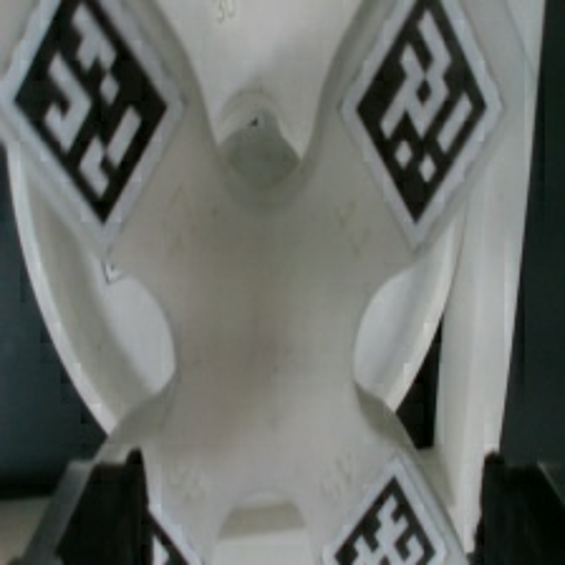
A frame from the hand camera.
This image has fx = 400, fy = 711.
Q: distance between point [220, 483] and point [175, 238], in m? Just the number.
0.03
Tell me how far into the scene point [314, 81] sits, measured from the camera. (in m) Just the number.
0.18
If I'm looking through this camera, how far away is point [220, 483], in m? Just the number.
0.08
